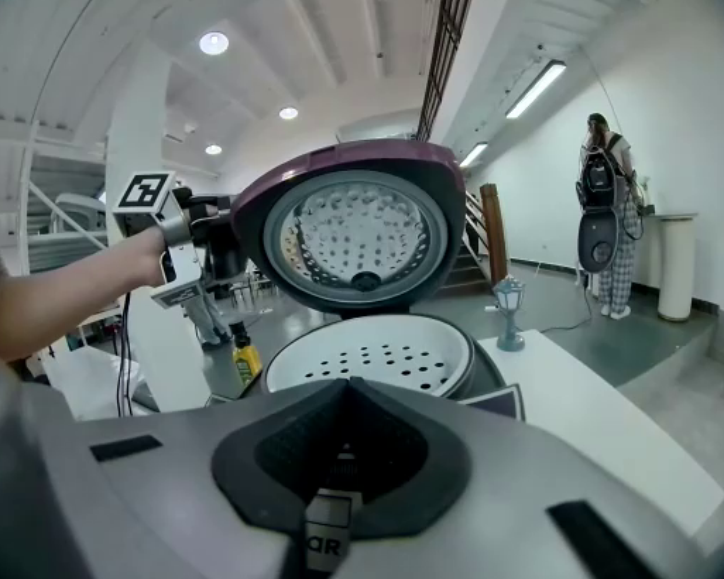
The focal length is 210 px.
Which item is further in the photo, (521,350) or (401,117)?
(401,117)

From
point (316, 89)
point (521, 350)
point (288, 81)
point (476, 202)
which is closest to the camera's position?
point (521, 350)

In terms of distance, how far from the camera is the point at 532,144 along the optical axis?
7.677 feet

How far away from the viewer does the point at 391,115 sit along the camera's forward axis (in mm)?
5548

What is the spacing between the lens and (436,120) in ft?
9.419

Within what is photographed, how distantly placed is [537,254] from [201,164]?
10075 millimetres

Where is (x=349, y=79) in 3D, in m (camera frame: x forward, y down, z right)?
(5.094, -6.792, -0.344)

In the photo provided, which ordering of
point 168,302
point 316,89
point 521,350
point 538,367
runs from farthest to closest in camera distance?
point 316,89 > point 521,350 > point 538,367 > point 168,302

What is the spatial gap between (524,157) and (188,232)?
433.5 centimetres

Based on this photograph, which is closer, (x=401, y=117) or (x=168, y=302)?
(x=168, y=302)

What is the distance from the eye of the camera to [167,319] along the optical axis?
2.820 ft

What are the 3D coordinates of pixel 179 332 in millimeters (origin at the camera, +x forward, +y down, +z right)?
(922, 248, -973)

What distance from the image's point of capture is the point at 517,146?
2.719 meters

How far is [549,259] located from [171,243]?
4099 mm

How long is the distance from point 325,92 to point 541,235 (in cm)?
737.3

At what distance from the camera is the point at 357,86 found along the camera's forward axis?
203.80 inches

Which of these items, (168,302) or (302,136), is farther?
(302,136)

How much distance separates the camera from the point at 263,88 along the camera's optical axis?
427.4 cm

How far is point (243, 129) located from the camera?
224.96 inches

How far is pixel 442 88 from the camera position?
245.4cm

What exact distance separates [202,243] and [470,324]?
1989mm

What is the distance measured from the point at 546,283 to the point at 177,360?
380.8 centimetres

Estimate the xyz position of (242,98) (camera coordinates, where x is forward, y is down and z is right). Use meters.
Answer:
(4.330, -5.609, -3.511)
